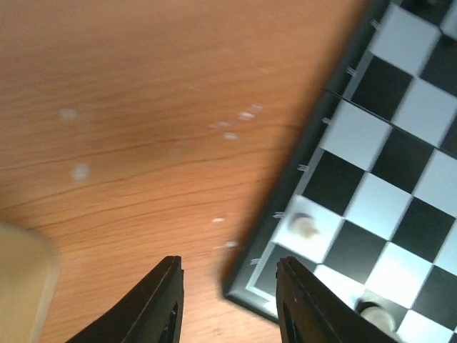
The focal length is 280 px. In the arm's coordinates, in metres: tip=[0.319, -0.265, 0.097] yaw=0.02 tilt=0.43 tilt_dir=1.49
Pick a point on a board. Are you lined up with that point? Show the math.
Board: pixel (360, 206)
Going straight down, the gripper lands at: (224, 224)
Error right in the picture ~ 0.082 m
Error up in the picture ~ 0.013 m
Picture right, in the arm's axes = (cos(yaw), sin(yaw)) = (cos(0.02), sin(0.02)) = (1.000, 0.020)
Picture up, in the arm's axes = (-sin(yaw), cos(yaw)) = (-0.020, 1.000)
Move = error right * picture right + error up * picture up = 0.082 * (1.000, 0.020) + 0.013 * (-0.020, 1.000) = (0.082, 0.015) m
Target = tip + move = (0.319, -0.265) + (0.082, 0.015) = (0.401, -0.250) m
Distance to move = sqrt(0.082**2 + 0.015**2) = 0.083 m
Lined up (within 0.02 m)? 0.083 >= 0.02, so no
